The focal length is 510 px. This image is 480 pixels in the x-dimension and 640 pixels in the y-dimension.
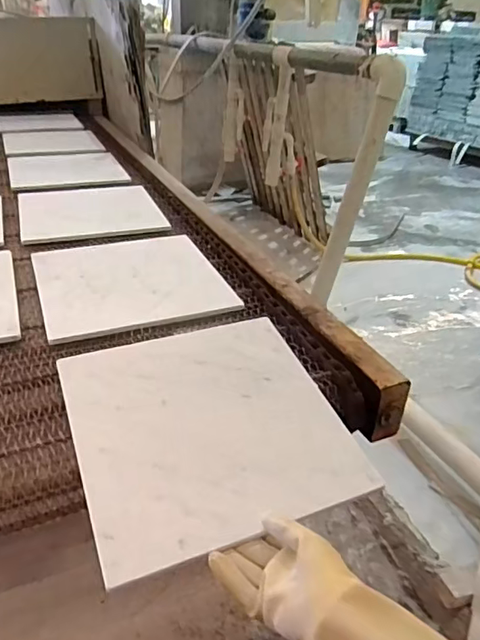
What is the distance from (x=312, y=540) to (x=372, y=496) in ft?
3.071

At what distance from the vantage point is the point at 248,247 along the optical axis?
1033mm

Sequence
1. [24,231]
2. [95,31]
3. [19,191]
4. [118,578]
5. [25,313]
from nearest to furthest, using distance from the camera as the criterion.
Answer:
1. [118,578]
2. [25,313]
3. [24,231]
4. [19,191]
5. [95,31]

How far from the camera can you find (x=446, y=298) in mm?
2322

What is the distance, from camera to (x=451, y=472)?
139.1cm

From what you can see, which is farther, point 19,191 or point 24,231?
point 19,191

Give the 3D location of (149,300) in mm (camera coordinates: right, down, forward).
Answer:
(-142, -30, 798)

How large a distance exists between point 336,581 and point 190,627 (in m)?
0.858

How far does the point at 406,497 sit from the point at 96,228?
3.630ft

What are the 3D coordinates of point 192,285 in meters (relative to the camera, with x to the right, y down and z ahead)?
(-0.079, -0.057, 0.843)

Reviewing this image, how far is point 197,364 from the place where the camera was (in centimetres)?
66.8

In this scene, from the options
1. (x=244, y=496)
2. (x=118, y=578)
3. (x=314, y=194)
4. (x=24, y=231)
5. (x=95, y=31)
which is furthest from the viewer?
(x=314, y=194)

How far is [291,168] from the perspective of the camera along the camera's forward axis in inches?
90.29

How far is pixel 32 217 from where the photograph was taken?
109.0 cm

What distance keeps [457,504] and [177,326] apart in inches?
39.82

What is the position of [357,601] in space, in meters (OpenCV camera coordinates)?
(0.090, 0.216, 0.389)

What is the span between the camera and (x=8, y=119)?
1.883 meters

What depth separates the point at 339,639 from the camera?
0.374 metres

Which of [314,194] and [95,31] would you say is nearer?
[95,31]

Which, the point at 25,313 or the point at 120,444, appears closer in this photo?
the point at 120,444

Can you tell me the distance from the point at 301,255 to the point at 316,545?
2344 mm

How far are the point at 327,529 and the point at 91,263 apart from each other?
0.907m

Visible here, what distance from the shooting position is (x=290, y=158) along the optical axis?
229.4 centimetres
